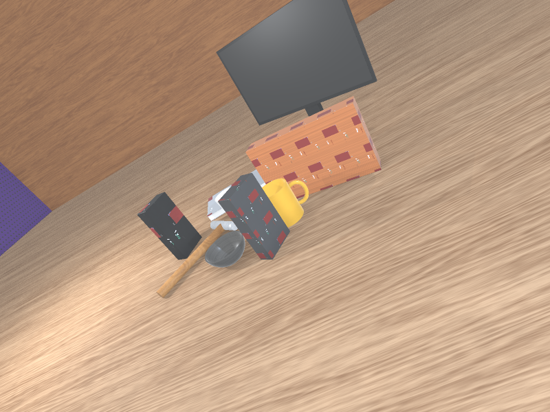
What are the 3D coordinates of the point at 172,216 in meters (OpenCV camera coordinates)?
(-0.297, 0.031, 0.924)

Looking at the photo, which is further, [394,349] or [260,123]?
[260,123]

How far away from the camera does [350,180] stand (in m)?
0.81

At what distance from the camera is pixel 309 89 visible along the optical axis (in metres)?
1.12

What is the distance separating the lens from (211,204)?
44.59 inches

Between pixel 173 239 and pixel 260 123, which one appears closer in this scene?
pixel 173 239

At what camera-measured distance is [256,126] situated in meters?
1.83

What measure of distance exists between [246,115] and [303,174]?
158.9 cm

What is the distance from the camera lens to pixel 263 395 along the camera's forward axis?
1.501 feet

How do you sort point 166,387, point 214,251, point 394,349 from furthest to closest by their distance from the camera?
1. point 214,251
2. point 166,387
3. point 394,349

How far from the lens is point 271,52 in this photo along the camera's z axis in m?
1.10

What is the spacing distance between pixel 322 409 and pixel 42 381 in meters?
0.78

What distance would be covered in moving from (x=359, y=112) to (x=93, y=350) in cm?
86.7

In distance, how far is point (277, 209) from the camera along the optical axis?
2.492 feet

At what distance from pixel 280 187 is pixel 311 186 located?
8.8 centimetres

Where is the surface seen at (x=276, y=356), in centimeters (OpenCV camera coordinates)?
(0.3, 23.5, 50.0)

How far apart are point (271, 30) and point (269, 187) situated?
0.58 meters

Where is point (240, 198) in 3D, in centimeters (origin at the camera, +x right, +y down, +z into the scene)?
(-7.0, -1.6, 65.7)

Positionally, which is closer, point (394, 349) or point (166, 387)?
point (394, 349)

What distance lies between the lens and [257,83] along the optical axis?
120.7 cm

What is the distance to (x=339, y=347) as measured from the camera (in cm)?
45.6

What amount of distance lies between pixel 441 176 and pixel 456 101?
1.120ft

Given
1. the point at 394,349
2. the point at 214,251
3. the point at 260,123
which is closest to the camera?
the point at 394,349
